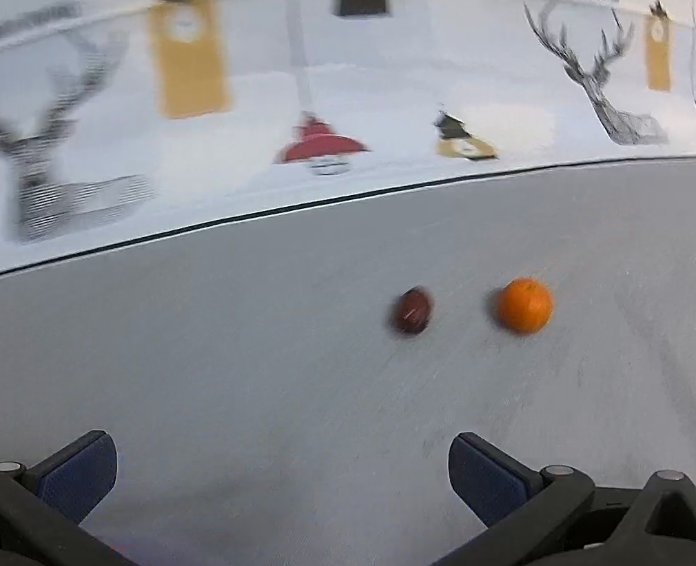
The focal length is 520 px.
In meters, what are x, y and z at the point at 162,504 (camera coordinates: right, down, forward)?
(-0.098, 0.120, 0.245)

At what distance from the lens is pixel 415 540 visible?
0.25m

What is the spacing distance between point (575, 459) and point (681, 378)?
12.7 centimetres

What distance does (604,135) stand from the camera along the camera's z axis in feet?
1.72

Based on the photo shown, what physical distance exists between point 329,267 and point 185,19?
258 mm

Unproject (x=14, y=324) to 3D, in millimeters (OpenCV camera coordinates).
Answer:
(-231, 27, 303)

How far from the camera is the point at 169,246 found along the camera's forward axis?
14.29 inches

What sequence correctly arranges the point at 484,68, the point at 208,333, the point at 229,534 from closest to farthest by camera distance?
1. the point at 229,534
2. the point at 208,333
3. the point at 484,68

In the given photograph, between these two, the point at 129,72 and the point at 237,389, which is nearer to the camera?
the point at 237,389

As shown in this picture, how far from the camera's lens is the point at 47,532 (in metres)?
0.06

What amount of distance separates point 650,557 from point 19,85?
501mm

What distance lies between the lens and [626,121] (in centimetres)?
55.0

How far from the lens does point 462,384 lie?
0.31m

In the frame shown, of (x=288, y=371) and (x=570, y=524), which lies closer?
(x=570, y=524)

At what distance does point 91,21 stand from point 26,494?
42.6 cm

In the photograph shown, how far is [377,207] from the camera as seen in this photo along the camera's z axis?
1.338ft

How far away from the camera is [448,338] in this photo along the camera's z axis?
334 mm

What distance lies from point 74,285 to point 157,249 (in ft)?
0.22

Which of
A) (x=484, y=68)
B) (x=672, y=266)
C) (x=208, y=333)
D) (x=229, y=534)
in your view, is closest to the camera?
(x=229, y=534)

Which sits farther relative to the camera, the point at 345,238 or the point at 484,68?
the point at 484,68

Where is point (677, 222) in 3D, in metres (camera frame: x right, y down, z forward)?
(0.341, -0.066, 0.446)

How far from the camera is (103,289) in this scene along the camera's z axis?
0.33 metres

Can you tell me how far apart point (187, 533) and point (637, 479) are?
0.28 m
